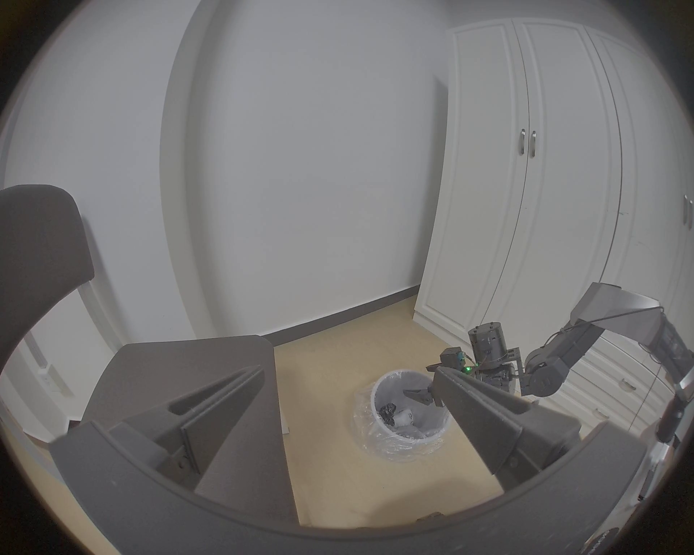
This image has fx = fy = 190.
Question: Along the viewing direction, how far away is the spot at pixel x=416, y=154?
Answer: 93.1 centimeters

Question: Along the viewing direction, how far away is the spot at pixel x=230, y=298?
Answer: 66.5 centimeters

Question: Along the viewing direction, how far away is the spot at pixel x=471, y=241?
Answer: 76.3 centimeters

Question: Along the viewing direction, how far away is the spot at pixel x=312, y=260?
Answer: 82.7 centimeters

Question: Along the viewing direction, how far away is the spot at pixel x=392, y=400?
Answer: 52.9 centimeters

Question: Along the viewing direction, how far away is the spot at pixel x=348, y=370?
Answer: 79.3 centimeters

